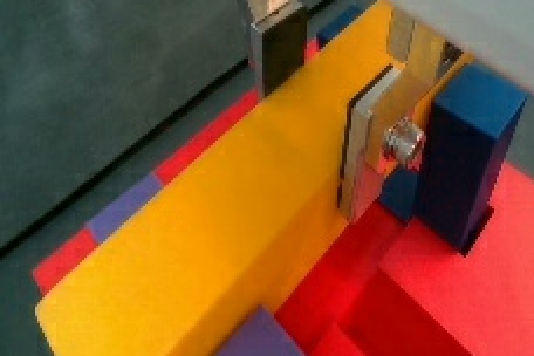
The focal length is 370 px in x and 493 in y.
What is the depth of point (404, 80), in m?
0.105
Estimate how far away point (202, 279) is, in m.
0.101
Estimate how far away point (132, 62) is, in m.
0.316
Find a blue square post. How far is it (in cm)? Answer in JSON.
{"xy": [474, 146], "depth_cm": 15.7}
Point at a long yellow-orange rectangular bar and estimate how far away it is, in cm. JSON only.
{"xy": [223, 270], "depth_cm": 10.3}
